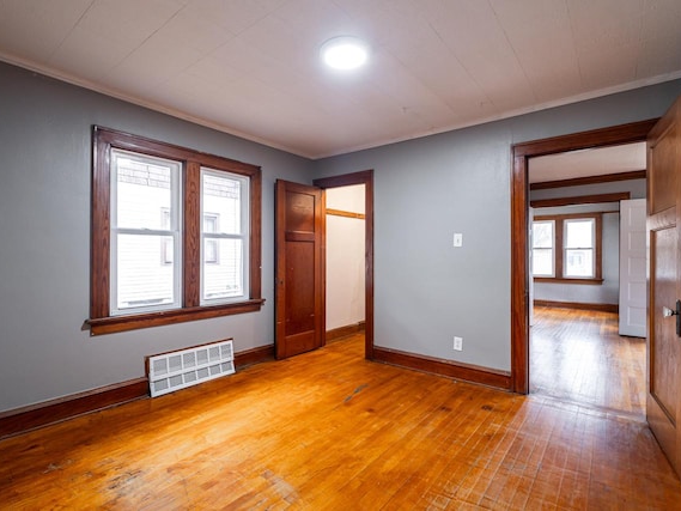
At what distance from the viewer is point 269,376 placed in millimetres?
3539

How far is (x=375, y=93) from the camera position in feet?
9.30

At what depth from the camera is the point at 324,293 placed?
472cm

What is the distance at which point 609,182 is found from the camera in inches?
239

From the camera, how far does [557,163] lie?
510cm

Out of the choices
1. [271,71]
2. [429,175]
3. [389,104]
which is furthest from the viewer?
[429,175]

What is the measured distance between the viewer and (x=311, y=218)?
178 inches

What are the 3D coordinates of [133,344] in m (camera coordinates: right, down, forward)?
(-1.77, 0.76, 2.93)

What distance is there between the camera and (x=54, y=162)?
2.50 metres

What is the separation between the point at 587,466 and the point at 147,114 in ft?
13.5

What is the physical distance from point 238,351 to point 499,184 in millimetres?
3129

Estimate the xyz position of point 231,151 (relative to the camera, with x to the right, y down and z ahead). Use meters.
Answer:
(-1.17, -1.11, 3.70)

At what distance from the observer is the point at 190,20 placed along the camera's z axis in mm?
1928

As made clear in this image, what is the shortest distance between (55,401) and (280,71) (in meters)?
2.89

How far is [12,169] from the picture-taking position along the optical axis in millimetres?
2313

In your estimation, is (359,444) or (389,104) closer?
(359,444)

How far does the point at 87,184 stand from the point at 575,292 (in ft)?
30.6

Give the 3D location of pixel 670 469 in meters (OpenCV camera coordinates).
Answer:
(1.88, 1.22, 2.03)

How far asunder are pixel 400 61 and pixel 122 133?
2.27 metres

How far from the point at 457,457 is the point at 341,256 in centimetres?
350

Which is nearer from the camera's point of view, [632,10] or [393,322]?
[632,10]

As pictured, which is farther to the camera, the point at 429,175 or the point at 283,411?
the point at 429,175

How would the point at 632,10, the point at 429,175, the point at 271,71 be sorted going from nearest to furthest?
the point at 632,10 → the point at 271,71 → the point at 429,175
